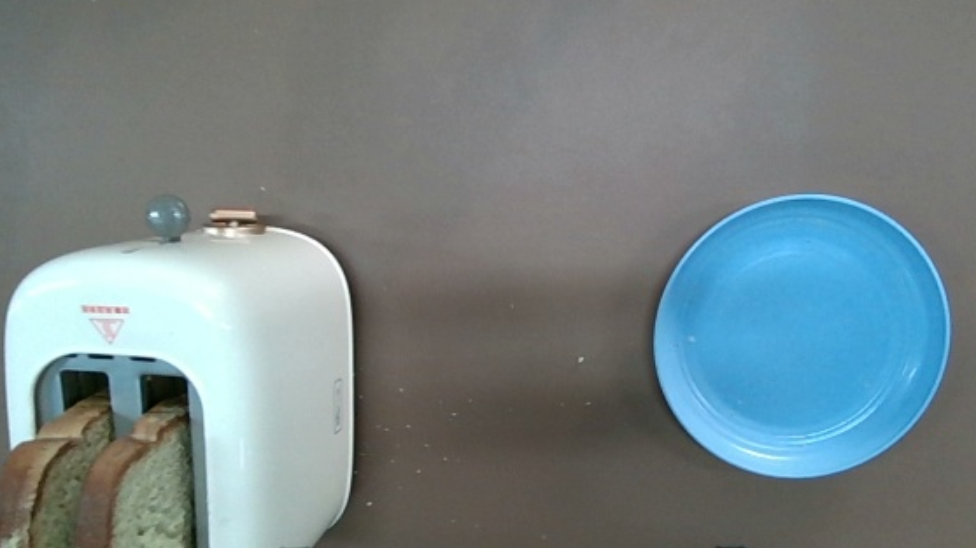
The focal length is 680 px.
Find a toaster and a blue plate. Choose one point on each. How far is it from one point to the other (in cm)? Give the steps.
Toaster: at (228, 312), depth ≈ 33.8 cm
Blue plate: at (805, 317), depth ≈ 47.7 cm
Difference in the image plane ≈ 33.8 cm
Depth difference = 47.7 - 33.8 = 13.9 cm
Straight-line distance = √(difference in the image plane² + depth difference²) = √(33.8² + 13.9²) = 36.5 cm
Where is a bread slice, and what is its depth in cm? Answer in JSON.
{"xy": [46, 470], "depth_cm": 31.0}
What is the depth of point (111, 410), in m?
0.35
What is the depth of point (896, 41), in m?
0.45
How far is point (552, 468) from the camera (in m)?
0.51
